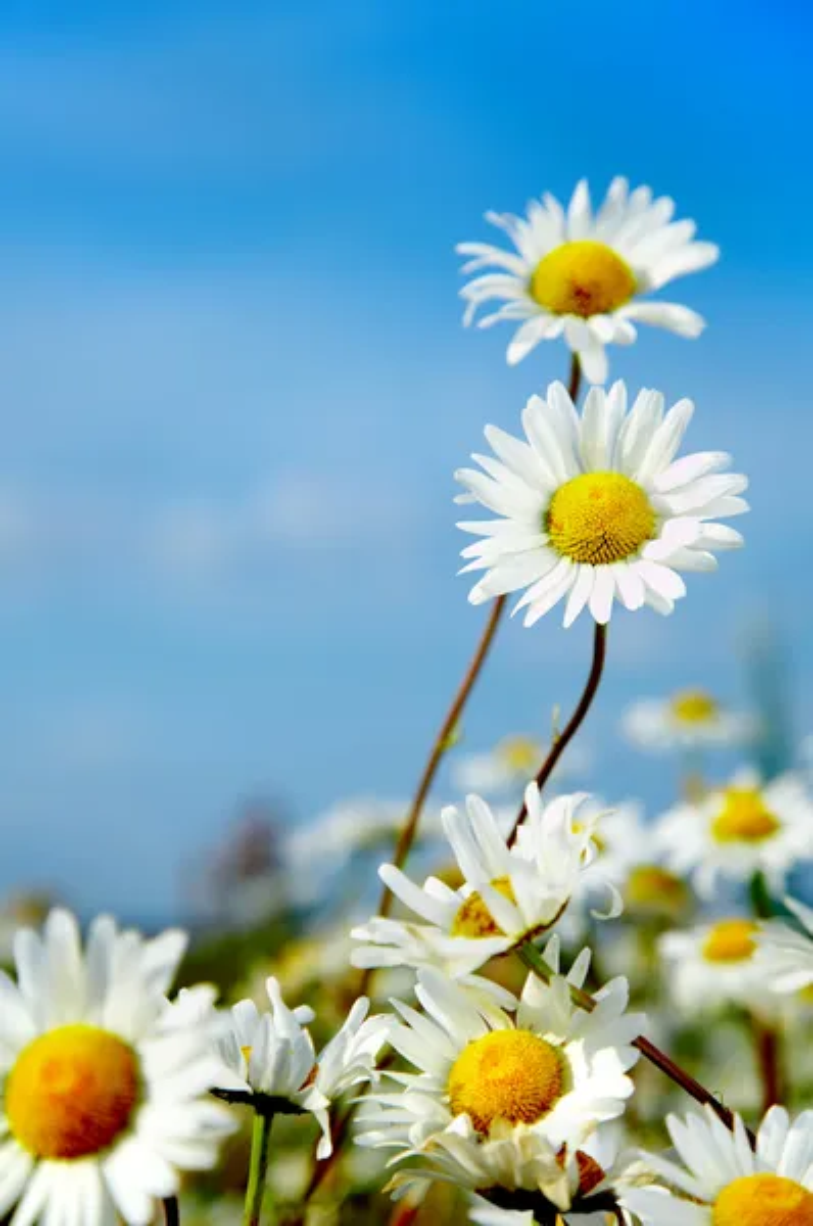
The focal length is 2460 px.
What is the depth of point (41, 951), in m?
0.312
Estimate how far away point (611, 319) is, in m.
0.478
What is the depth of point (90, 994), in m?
0.311
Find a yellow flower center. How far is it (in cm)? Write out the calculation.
Pixel: (507, 1079)
Edge pixels: (450, 1094), (564, 1063)
Size in the image = sqrt((564 - 450)**2 + (1094 - 1063)**2) = 118 px
Physical size ~ 1.6 cm
Distance from the camera = focal length * physical size / size in the image = 2460 * 1.6 / 118 = 33.4 cm
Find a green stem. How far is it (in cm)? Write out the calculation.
Pixel: (638, 1043)
Edge pixels: (519, 947), (754, 1139)
Size in the image = sqrt((754 - 519)**2 + (1139 - 947)**2) = 303 px
Physical size ~ 4.3 cm
Distance from the camera = focal length * physical size / size in the image = 2460 * 4.3 / 303 = 34.9 cm
